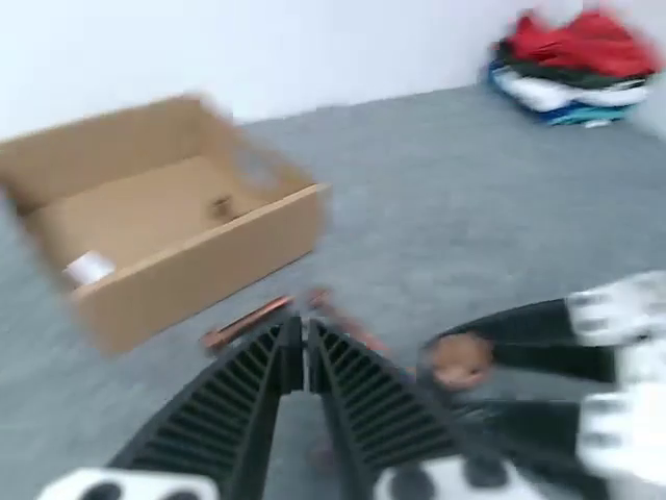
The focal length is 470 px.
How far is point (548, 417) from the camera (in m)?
0.151
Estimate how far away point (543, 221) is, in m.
0.469
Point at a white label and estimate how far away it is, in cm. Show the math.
Pixel: (91, 266)
Edges: (73, 279), (105, 258)
Span in the image = √((105 − 73)² + (279 − 258)²) = 38 px
Actual span ≈ 2.8 cm
Distance from the camera = focal length × actual span / span in the image = 470 × 2.8 / 38 = 34.6 cm
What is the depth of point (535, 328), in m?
0.178
